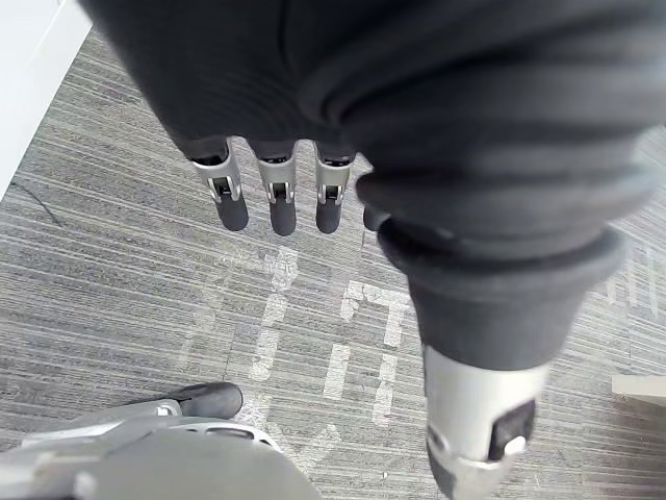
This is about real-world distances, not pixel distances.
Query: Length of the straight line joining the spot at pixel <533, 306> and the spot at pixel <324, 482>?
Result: 704mm
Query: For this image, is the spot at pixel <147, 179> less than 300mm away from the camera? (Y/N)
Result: N
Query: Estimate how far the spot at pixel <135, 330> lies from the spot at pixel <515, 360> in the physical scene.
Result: 659mm
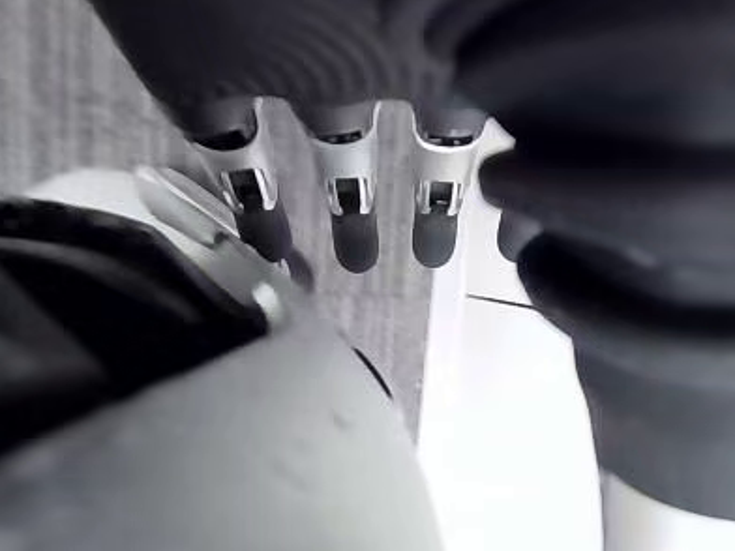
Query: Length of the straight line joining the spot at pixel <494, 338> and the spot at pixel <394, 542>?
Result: 484mm
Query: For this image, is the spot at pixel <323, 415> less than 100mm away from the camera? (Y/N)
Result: Y
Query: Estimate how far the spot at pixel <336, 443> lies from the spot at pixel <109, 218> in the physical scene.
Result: 55mm
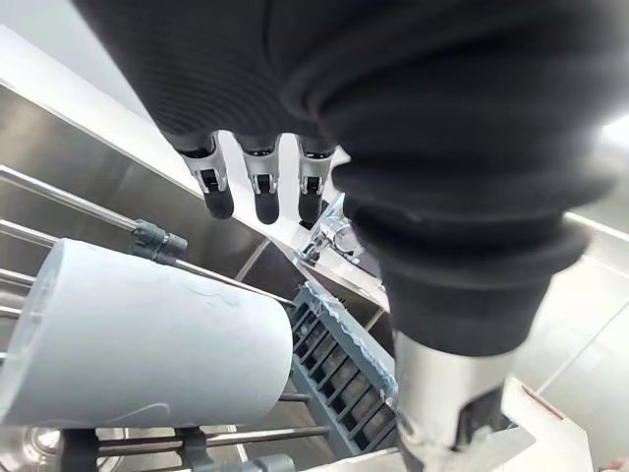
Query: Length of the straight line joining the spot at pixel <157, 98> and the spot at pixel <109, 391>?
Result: 83mm
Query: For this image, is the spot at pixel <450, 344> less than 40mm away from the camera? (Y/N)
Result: N
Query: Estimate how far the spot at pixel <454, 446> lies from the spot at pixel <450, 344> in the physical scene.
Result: 27mm
